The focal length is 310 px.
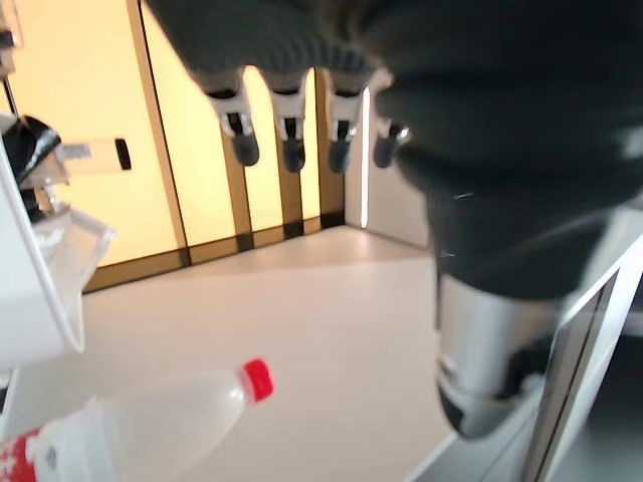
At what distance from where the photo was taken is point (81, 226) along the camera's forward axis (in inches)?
19.21

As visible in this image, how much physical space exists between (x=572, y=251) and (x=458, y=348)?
0.04m

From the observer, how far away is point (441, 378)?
9.3 centimetres

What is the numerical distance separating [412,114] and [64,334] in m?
0.40

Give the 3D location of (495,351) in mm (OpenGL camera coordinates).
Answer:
(42, -23, -79)

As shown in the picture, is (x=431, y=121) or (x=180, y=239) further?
(x=180, y=239)

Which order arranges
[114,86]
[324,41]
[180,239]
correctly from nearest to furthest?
[324,41] → [114,86] → [180,239]

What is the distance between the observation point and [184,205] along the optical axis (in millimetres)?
837

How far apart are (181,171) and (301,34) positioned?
0.85 meters

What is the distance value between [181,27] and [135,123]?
0.82 metres

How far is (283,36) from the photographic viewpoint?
69mm

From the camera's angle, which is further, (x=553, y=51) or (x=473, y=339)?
(x=473, y=339)

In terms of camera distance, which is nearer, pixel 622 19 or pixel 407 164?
pixel 622 19

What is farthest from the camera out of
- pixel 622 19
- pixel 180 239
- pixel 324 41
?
pixel 180 239

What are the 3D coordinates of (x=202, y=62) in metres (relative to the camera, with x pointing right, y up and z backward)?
(-0.032, 0.050, -0.080)

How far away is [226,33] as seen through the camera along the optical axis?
2.78 inches

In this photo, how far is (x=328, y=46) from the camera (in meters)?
0.07

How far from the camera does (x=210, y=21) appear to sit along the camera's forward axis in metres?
0.07

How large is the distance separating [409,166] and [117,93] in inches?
34.07

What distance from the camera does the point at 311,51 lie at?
0.239 ft

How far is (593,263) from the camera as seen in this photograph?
6.7 centimetres

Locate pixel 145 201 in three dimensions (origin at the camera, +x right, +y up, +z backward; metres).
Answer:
(-0.459, 0.145, -0.792)

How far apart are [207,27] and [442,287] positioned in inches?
3.27
